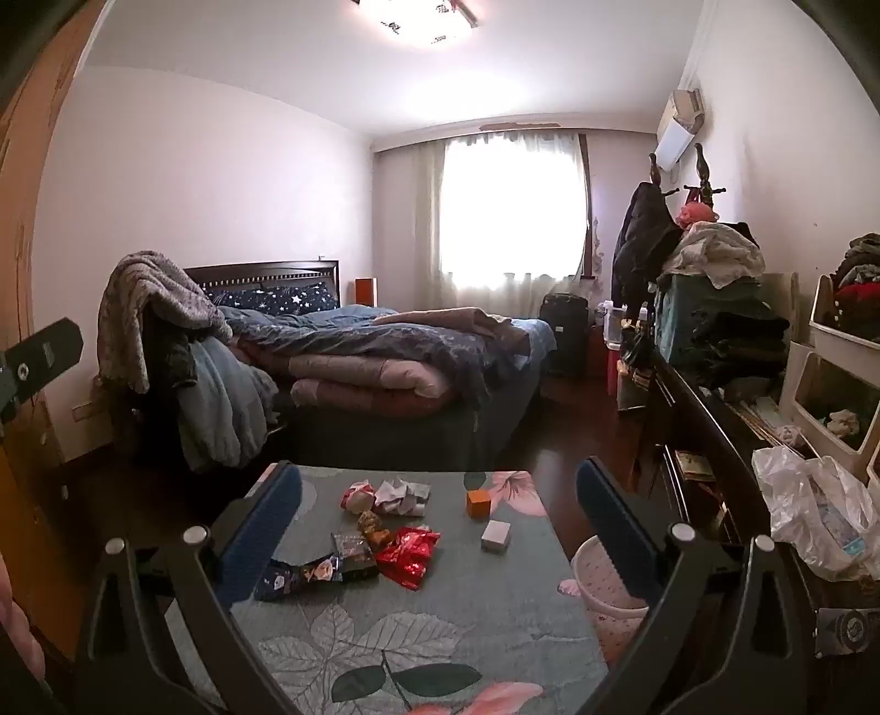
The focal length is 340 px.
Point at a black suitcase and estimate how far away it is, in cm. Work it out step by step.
Position in the image: (566, 314)
Edge pixels: (565, 293), (565, 377)
Apparent span = 377 - 293 = 84 px
Physical span: about 74.8 cm
Distance = focal length * physical span / apparent span = 340 * 74.8 / 84 = 302.8 cm
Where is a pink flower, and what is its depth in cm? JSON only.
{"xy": [515, 487], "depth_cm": 62.9}
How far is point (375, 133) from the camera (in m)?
3.235
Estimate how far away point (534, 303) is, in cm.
323.8
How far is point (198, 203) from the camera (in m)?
1.789
